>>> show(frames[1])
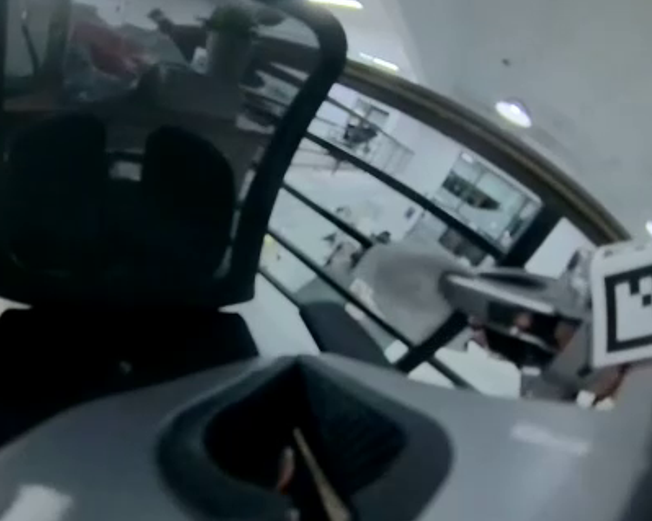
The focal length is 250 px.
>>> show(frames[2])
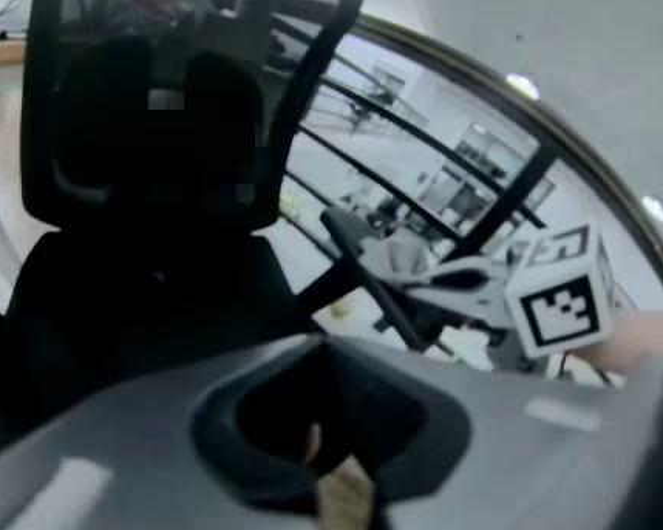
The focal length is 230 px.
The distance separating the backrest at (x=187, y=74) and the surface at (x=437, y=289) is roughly 0.423m.
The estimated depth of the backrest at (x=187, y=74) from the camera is 0.219m.
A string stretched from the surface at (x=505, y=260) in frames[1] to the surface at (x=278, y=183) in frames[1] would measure 0.548m.
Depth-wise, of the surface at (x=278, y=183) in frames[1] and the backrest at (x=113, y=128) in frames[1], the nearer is the backrest at (x=113, y=128) in frames[1].
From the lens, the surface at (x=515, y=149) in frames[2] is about 3.976m away.
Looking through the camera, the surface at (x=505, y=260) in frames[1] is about 0.535m away.
